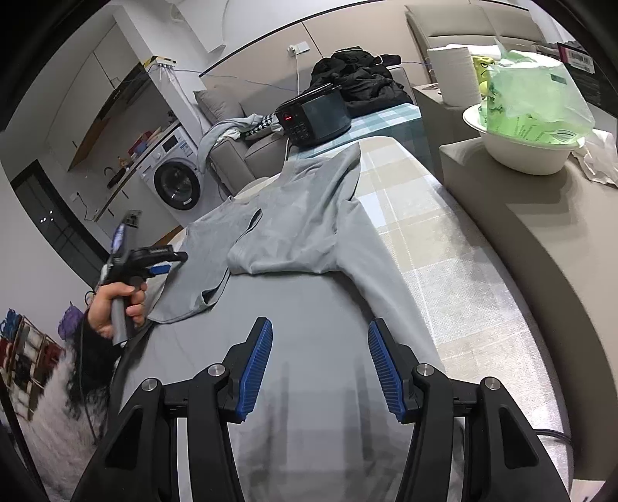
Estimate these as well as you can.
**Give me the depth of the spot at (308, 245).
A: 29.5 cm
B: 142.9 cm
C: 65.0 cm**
A

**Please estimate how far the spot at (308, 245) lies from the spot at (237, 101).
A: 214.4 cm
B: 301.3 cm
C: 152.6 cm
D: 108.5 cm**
A

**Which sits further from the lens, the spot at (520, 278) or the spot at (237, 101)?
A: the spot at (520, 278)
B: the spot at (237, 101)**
B

